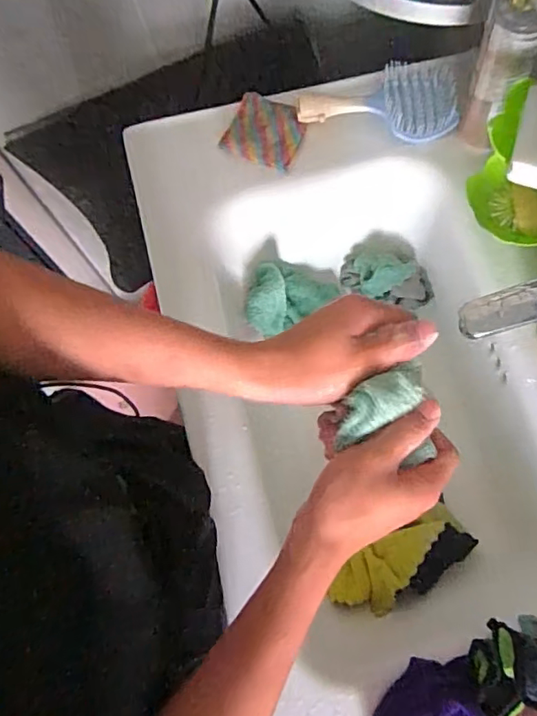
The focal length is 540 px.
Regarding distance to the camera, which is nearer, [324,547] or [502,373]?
[324,547]

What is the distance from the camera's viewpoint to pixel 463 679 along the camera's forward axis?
0.414m

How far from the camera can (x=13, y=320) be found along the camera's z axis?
352 millimetres

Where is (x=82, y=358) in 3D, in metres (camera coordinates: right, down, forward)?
(-0.114, 0.003, 0.364)

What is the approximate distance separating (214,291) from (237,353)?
318mm

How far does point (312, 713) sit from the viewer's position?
446mm

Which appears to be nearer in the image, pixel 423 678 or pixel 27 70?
pixel 423 678

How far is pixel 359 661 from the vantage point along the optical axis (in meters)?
0.471

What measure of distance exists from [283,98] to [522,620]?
64.6 cm

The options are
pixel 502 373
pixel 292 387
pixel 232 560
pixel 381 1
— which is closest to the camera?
pixel 292 387

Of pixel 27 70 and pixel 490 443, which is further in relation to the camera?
pixel 27 70

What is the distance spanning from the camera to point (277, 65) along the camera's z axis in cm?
83.2

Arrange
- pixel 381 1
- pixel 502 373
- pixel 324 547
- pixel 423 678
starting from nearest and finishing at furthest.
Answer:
pixel 324 547 → pixel 423 678 → pixel 502 373 → pixel 381 1

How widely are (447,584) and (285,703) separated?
20.6 centimetres

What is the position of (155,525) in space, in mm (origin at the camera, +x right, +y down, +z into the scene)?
(-84, 132, 423)

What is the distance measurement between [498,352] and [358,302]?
277 mm

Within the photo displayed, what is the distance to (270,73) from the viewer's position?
0.842 m

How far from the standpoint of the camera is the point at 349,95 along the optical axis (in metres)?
0.690

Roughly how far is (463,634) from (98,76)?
0.872 meters

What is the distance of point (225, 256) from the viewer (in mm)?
673

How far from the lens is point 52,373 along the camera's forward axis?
36.9 cm

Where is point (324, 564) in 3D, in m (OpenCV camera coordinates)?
(0.037, 0.133, 0.331)

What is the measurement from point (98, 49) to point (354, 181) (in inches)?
16.81
